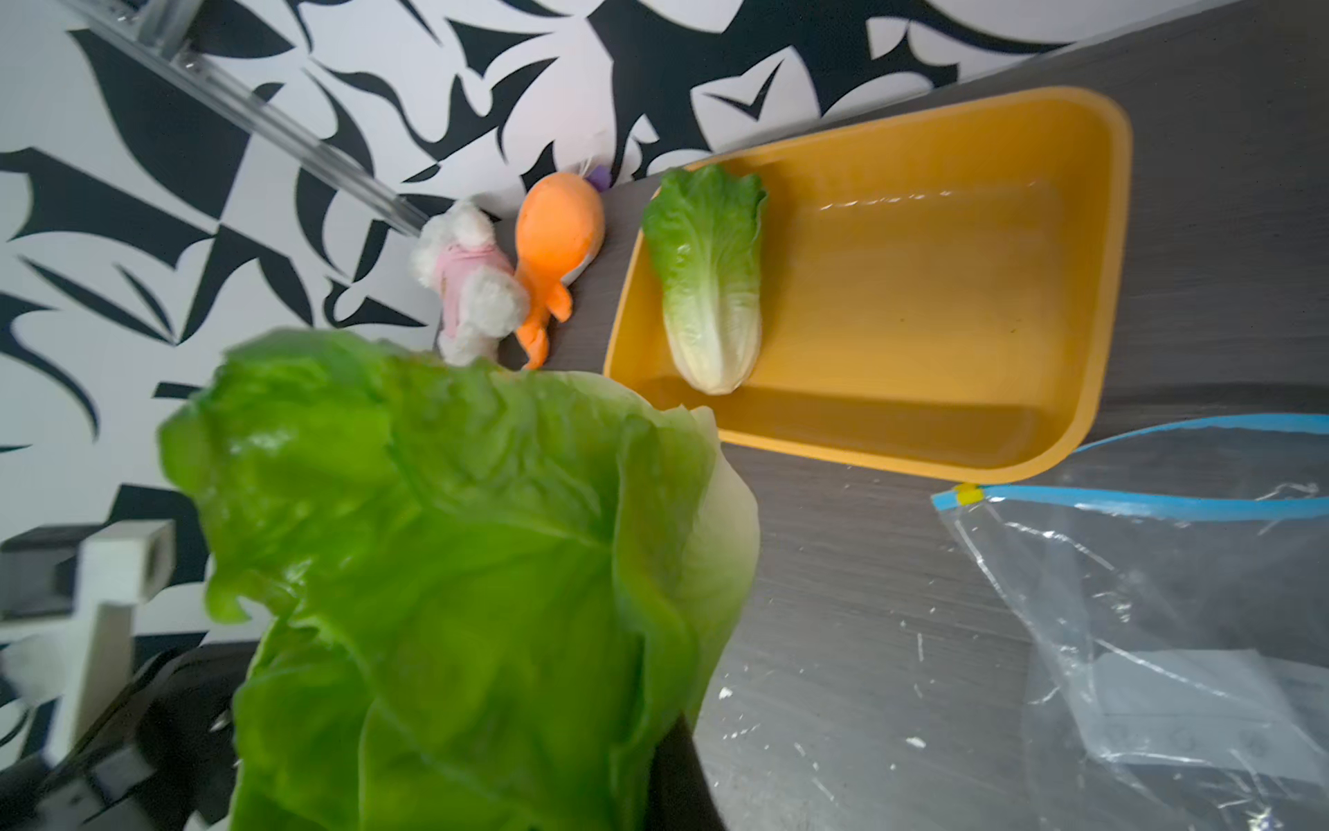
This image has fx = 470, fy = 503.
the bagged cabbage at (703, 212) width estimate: 85 mm.
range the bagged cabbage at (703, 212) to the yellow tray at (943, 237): 190 mm.
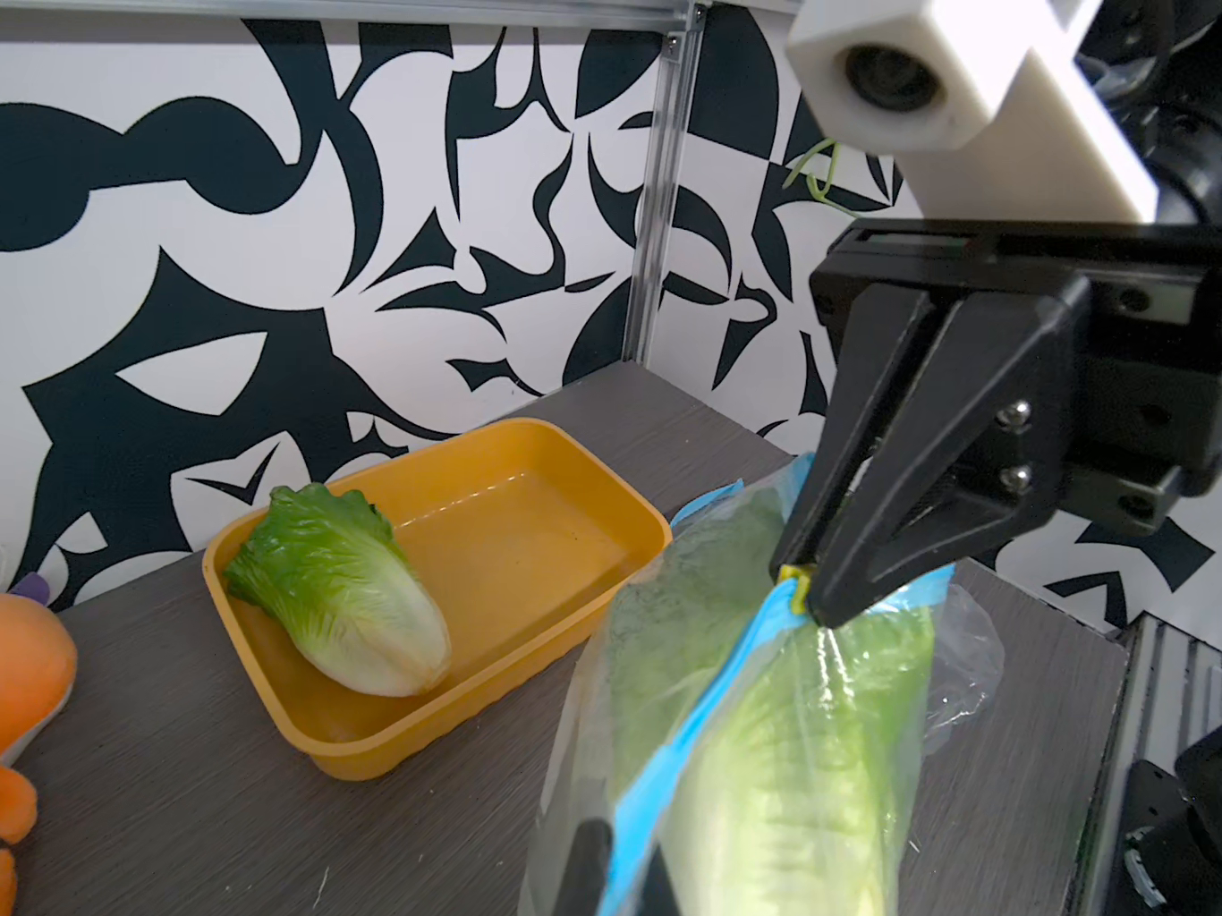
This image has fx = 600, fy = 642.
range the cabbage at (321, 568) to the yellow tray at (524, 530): 225 mm.
